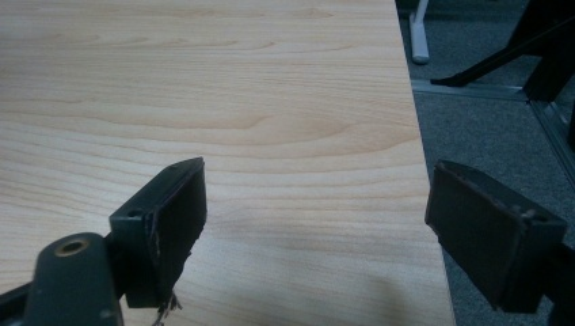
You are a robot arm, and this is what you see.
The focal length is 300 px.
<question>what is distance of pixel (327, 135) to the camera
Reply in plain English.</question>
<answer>0.174 meters, roughly.</answer>
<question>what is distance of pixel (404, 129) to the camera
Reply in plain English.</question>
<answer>0.174 meters, roughly.</answer>
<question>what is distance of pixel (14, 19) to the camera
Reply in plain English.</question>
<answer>0.311 meters, roughly.</answer>
